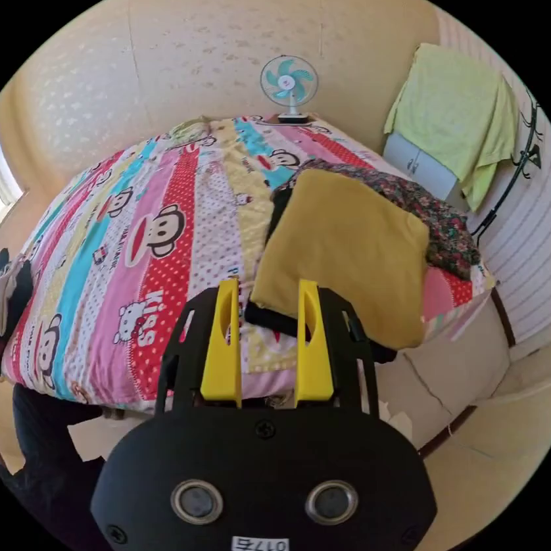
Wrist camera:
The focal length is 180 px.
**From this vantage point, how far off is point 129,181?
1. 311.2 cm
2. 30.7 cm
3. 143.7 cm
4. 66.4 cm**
4. 66.4 cm

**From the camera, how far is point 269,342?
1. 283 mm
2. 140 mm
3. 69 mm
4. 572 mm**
1. 283 mm

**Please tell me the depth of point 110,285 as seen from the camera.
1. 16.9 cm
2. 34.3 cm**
2. 34.3 cm

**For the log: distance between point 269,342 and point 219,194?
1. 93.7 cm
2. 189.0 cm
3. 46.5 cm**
3. 46.5 cm

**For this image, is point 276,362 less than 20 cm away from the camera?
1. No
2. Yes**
1. No

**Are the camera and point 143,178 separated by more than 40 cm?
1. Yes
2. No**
1. Yes

